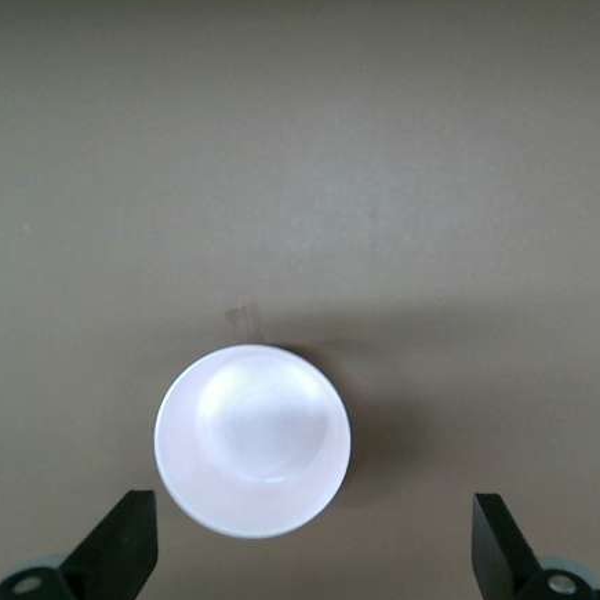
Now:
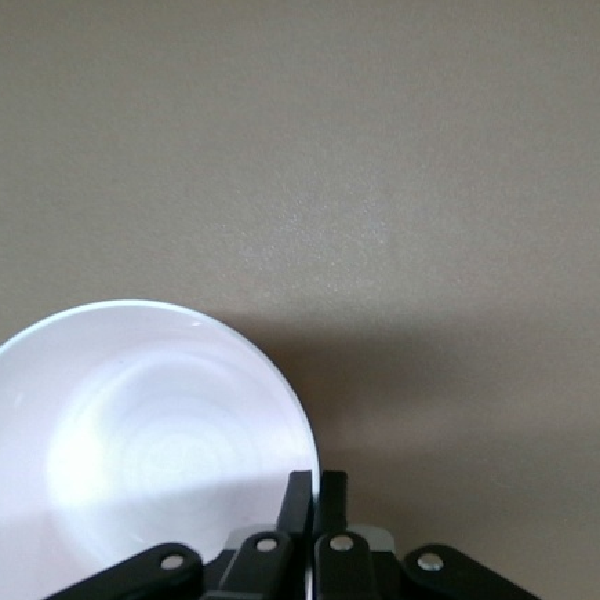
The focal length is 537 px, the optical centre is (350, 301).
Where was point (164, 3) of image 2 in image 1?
[255, 109]
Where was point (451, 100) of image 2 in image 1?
[409, 169]
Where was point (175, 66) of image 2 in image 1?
[260, 144]
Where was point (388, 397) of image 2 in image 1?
[364, 330]
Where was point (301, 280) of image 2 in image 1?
[321, 265]
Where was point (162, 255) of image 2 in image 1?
[248, 247]
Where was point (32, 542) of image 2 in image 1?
[184, 386]
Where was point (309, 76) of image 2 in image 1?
[332, 153]
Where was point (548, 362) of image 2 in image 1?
[453, 317]
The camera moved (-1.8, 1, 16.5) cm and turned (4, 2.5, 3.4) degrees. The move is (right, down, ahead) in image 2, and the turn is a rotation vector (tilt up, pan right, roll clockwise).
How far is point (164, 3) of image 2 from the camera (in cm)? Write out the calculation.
Match in image 1: (255, 109)
Lens distortion: small
Corrected for the turn = (255, 109) rotated by (-4, -2.5, -3.4) degrees = (223, 155)
Parallax in y = 155 - 3 = 152 px
Pixels from centre = 155 - 301 = -146 px
Depth = (focal length × move down - pixels from centre × move ahead) / parallax = (537 × 1 - (-146) × 16.5) / 152 = (537 - (-2409)) / 152 = 2946 / 152 = 19.4 cm
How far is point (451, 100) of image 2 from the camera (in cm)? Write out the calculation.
Match in image 1: (409, 169)
Lens distortion: small
Corrected for the turn = (409, 169) rotated by (-4, -2.5, -3.4) degrees = (378, 206)
Parallax in y = 206 - 100 = 106 px
Pixels from centre = 206 - 301 = -95 px
Depth = (focal length × move down - pixels from centre × move ahead) / parallax = (537 × 1 - (-95) × 16.5) / 106 = (537 - (-1567.5)) / 106 = 2104.5 / 106 = 19.9 cm
